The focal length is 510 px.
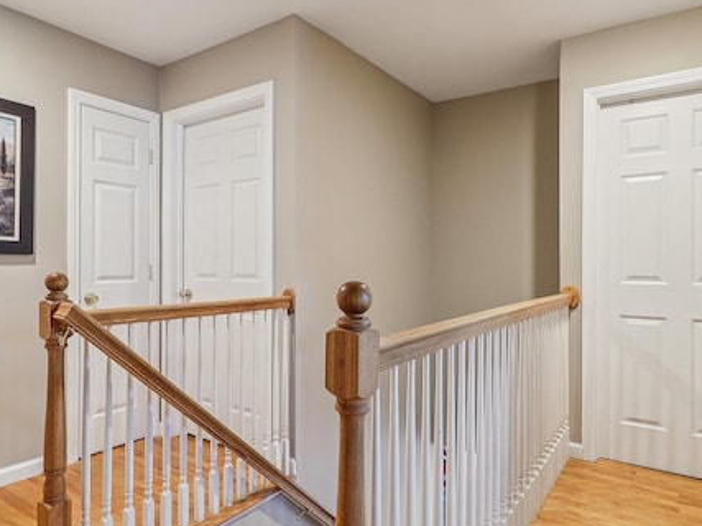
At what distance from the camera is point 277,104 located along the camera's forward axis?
283 cm

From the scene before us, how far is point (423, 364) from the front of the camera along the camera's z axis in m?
1.26

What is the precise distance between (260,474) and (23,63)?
2449 millimetres

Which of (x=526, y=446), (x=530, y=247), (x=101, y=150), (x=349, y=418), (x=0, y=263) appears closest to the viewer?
(x=349, y=418)

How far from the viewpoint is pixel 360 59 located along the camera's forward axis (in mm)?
3364

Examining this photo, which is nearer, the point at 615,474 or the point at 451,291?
the point at 615,474

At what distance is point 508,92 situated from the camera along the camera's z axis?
154 inches

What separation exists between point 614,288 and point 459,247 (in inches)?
53.6

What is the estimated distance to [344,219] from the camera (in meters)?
3.13

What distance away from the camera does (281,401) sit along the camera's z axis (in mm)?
2665

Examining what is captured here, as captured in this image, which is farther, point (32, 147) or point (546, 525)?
point (32, 147)

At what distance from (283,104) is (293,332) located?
1234 millimetres

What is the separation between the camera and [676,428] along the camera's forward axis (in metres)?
2.72

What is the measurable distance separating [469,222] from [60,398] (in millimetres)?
3136

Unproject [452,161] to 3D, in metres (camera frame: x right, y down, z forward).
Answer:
(0.79, -0.79, 4.15)

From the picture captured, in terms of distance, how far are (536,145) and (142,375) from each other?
10.3 feet

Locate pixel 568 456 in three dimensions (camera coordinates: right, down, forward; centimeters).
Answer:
(119, 107, 286)

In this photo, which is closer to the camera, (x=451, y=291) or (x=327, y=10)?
(x=327, y=10)

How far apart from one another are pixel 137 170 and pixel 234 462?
194 cm

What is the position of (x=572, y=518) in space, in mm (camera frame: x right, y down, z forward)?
(919, 1066, 2135)

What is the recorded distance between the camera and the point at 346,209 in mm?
3148

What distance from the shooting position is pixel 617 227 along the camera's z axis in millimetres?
2904

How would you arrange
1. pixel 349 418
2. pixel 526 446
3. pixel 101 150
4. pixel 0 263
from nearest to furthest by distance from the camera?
1. pixel 349 418
2. pixel 526 446
3. pixel 0 263
4. pixel 101 150
